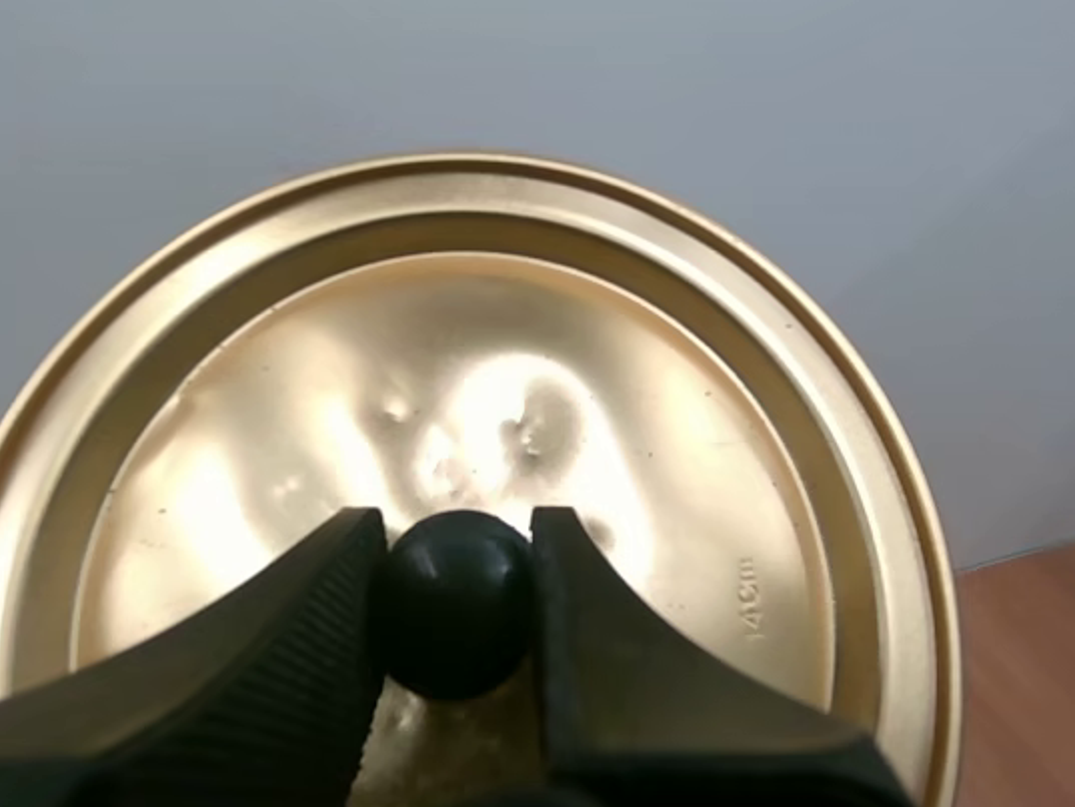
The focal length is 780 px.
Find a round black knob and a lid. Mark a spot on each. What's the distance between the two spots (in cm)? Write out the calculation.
Round black knob: pixel (459, 605), depth ≈ 11.4 cm
Lid: pixel (689, 469), depth ≈ 14.5 cm
Gap in the image plane ≈ 4.2 cm
Depth gap = 14.5 − 11.4 = 3.1 cm
Distance = √(gap in the image plane² + depth gap²) = √(4.2² + 3.1²) = 5.2 cm
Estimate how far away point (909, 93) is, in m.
0.38
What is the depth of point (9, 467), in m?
0.13
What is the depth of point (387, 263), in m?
0.15
